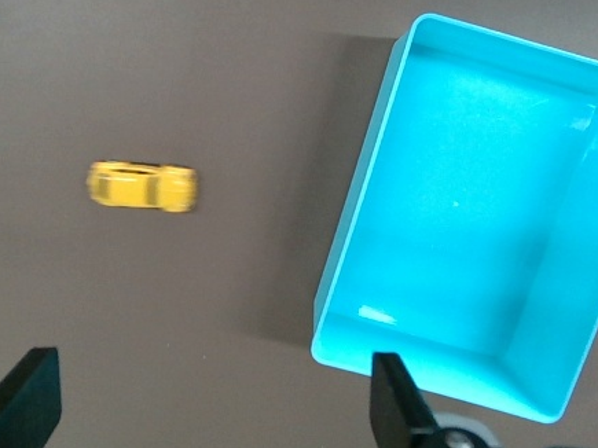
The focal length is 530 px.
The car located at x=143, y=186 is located 0.394 m from the end effector's fingertips.
